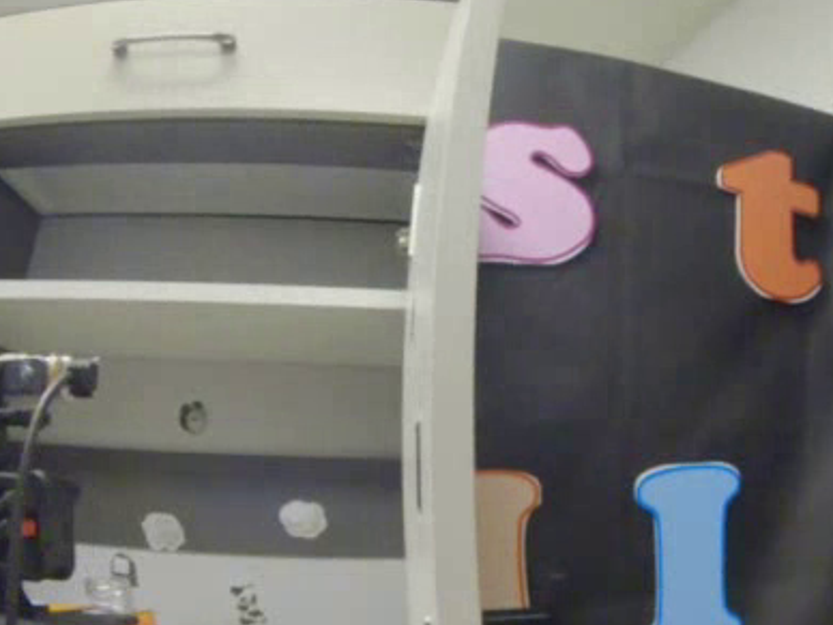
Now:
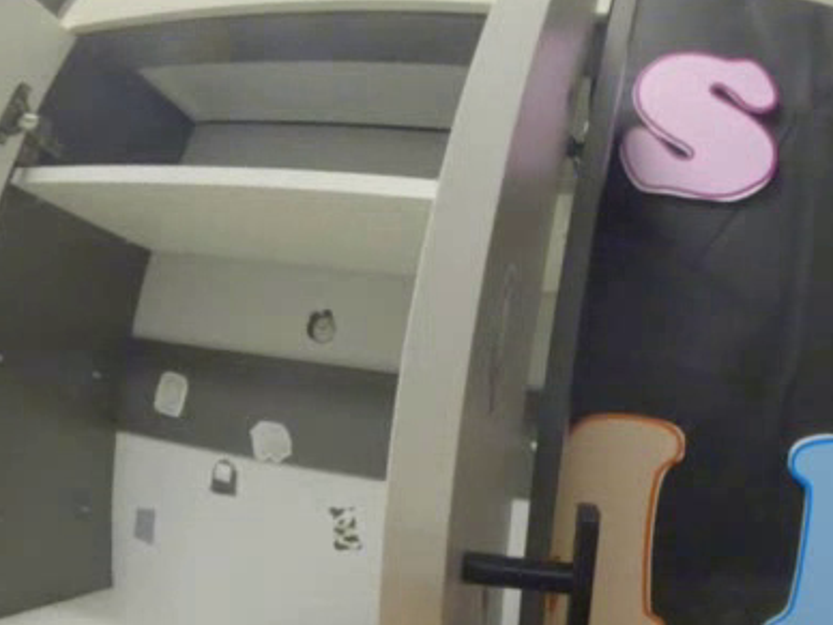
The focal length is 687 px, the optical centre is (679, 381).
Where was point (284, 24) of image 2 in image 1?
[150, 129]
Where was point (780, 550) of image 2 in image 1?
[640, 573]
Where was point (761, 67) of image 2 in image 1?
[576, 132]
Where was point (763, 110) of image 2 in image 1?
[580, 173]
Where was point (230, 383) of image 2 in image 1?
[115, 478]
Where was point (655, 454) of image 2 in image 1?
[516, 502]
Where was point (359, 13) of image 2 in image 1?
[226, 120]
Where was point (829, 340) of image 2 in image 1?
[655, 381]
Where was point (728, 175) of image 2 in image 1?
[553, 238]
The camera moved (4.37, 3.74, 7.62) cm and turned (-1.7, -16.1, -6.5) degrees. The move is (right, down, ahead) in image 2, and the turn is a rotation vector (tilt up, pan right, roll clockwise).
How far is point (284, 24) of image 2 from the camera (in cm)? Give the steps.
In image 1: (150, 129)
Lens distortion: too large to triangulate
Estimated depth ≈ 40.0 cm
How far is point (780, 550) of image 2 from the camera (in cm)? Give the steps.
In image 1: (640, 573)
Lens distortion: too large to triangulate
Estimated depth ≈ 76.8 cm
